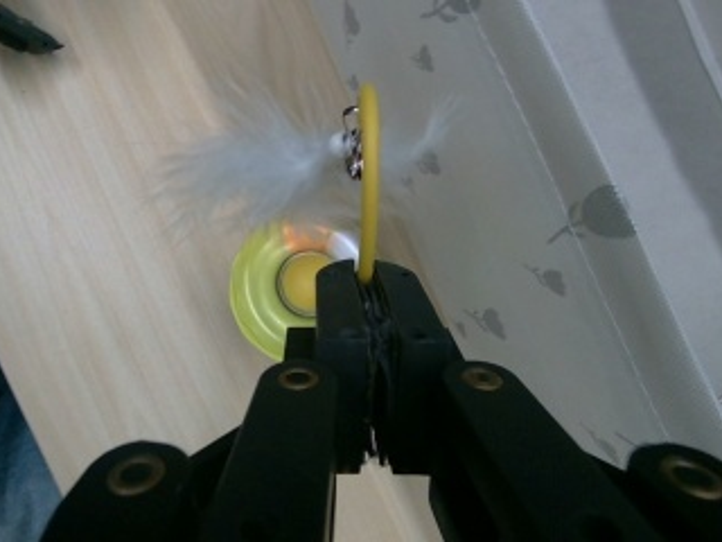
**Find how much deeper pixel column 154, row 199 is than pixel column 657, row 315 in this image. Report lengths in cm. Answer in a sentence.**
Pixel column 154, row 199 sits deeper in the scene than pixel column 657, row 315, by 15.5 cm.

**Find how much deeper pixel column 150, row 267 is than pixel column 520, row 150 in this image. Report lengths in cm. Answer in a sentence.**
Pixel column 150, row 267 sits deeper in the scene than pixel column 520, row 150, by 13.0 cm.

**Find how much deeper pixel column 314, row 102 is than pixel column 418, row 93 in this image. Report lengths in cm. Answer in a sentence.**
Pixel column 314, row 102 sits deeper in the scene than pixel column 418, row 93, by 10.2 cm.

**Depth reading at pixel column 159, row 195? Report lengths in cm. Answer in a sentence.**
Looking through the camera, pixel column 159, row 195 is about 32.1 cm away.

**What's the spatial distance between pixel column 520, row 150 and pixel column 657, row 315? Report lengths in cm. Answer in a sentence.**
Pixel column 657, row 315 lies at a distance from pixel column 520, row 150 of about 7.3 cm.

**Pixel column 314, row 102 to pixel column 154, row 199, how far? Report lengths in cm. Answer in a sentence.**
The direct distance between pixel column 314, row 102 and pixel column 154, row 199 works out to 13.0 cm.

